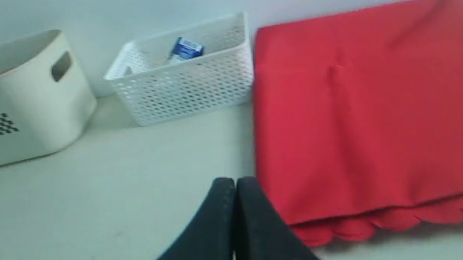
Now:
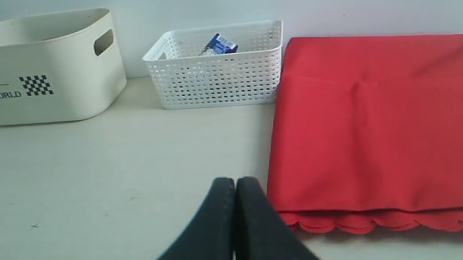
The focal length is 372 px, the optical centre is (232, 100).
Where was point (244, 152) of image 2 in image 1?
[228, 162]
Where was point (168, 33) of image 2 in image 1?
[129, 44]
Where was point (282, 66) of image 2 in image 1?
[253, 60]
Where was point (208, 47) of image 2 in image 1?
[173, 53]
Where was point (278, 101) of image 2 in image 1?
[254, 100]
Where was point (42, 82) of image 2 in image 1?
[3, 120]
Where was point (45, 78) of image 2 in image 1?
[6, 116]
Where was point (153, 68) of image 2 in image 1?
[119, 86]
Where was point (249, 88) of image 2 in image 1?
[222, 90]
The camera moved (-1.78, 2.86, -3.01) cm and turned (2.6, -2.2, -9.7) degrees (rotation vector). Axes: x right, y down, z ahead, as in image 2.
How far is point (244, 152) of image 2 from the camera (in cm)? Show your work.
In image 1: (228, 162)
Lens distortion: small
With the camera's turn undone = (228, 162) rotated by (-2.6, 2.2, 9.7) degrees = (230, 179)
Parallax in y = 179 − 152 = 27 px
Pixels from centre = 179 − 100 = 79 px
Depth = (focal length × move down − pixels from centre × move ahead) ÷ parallax = (372 × 2.86 − 79 × (-3.01)) ÷ 27 = (1063.92 − (-237.79)) ÷ 27 = 1301.71 ÷ 27 = 48.2 cm
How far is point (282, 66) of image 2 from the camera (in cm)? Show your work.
In image 1: (253, 60)
Lens distortion: small
With the camera's turn undone = (253, 60) rotated by (-2.6, 2.2, 9.7) degrees = (272, 82)
Parallax in y = 82 − 66 = 16 px
Pixels from centre = 82 − 100 = -18 px
Depth = (focal length × move down − pixels from centre × move ahead) ÷ parallax = (372 × 2.86 − (-18) × (-3.01)) ÷ 16 = (1063.92 − 54.18) ÷ 16 = 1009.74 ÷ 16 = 63.1 cm
